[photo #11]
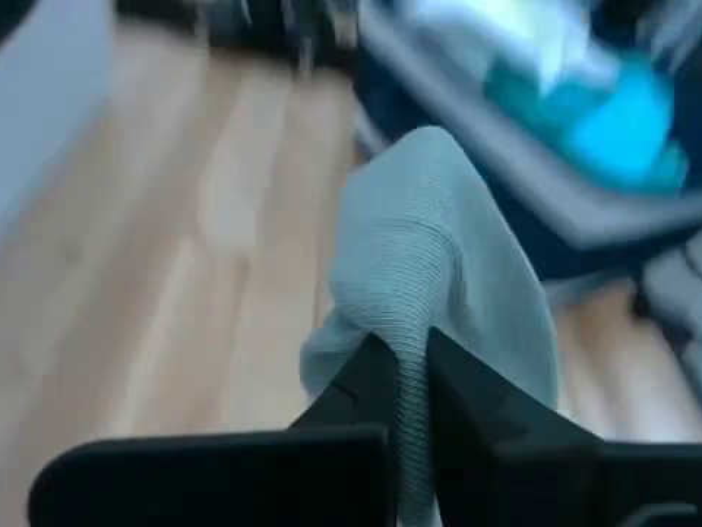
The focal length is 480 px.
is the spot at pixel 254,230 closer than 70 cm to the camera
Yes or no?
Yes.
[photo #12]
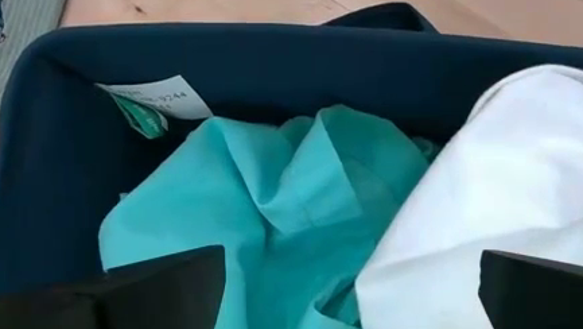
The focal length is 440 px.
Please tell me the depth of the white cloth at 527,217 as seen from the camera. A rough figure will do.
About 13 cm.
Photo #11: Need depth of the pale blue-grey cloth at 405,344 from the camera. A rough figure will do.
9 cm.
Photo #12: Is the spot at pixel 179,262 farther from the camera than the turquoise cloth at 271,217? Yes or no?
No.
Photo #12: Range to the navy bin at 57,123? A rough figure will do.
About 19 cm.
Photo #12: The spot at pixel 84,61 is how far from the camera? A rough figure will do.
Somewhere near 18 cm.
